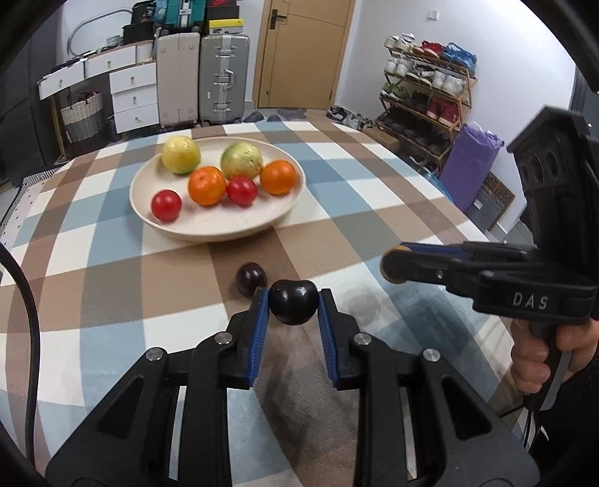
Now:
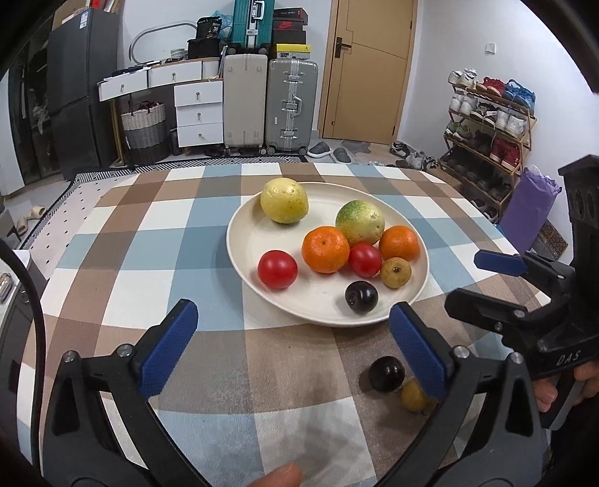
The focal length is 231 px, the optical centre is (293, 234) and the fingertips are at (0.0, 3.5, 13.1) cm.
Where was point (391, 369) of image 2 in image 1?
[251, 273]
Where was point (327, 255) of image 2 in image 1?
[205, 188]
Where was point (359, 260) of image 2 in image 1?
[235, 190]
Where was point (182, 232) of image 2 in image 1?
[105, 195]
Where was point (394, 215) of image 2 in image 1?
[281, 155]
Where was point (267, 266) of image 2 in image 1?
[156, 202]
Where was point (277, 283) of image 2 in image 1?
[165, 215]
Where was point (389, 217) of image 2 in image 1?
[277, 157]
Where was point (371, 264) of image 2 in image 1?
[246, 192]
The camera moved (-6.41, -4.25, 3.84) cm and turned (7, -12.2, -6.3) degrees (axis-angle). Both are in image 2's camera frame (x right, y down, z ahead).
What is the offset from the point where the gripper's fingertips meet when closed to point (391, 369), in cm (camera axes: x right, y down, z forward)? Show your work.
In image 1: (251, 273)
Lens distortion: too large to triangulate
Depth by eye ≈ 12.0 cm
Right of the camera ≈ 6.3 cm
Down from the camera ≈ 8.7 cm
Offset = (right, down, depth) - fingertips = (6.3, 8.7, 12.0) - (0.0, 3.5, 13.1) = (6.3, 5.2, -1.1) cm
Between the fingers? no
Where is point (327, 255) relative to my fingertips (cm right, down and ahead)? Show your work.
In image 1: (205, 188)
Lens distortion: too large to triangulate
Depth by eye ≈ 18.7 cm
Right of the camera = (x - centre x) × depth / focal length = (327 - 293) × 18.7 / 231 = 2.8 cm
Down from the camera = (y - centre y) × depth / focal length = (255 - 234) × 18.7 / 231 = 1.7 cm
Offset = (right, down, depth) - fingertips = (2.8, 1.7, 18.7) - (0.0, 3.5, 13.1) = (2.8, -1.8, 5.6) cm
Between the fingers? no
